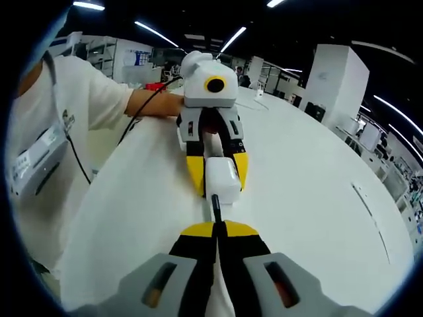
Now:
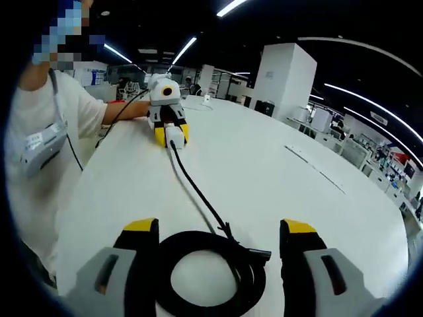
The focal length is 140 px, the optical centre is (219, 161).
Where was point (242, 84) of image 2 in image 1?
[292, 82]
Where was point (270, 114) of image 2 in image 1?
[320, 120]
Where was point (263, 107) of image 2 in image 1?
[314, 110]
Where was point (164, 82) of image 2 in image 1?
[212, 67]
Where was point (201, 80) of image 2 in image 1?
[250, 72]
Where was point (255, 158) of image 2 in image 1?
[329, 219]
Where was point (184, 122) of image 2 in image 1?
[241, 148]
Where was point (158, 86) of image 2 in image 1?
[200, 73]
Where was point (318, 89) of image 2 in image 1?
[366, 100]
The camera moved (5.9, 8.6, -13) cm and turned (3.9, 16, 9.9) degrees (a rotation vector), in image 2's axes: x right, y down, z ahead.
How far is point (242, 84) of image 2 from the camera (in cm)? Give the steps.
Same point in image 1: (292, 82)
Lens distortion: too large to triangulate
Estimated depth ~ 571.0 cm
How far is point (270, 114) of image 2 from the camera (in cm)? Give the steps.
Same point in image 1: (320, 120)
Lens distortion: too large to triangulate
Estimated depth ~ 280.0 cm
